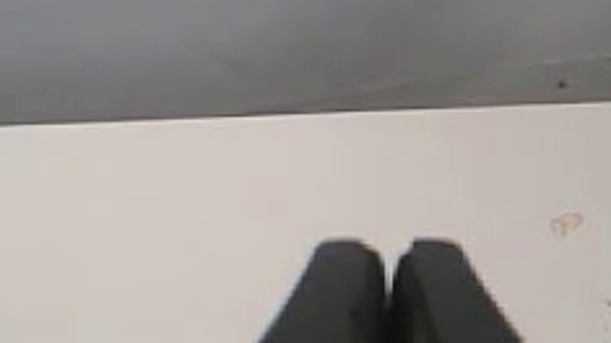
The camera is 11.9 in above the table.
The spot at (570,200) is 0.0 in above the table.
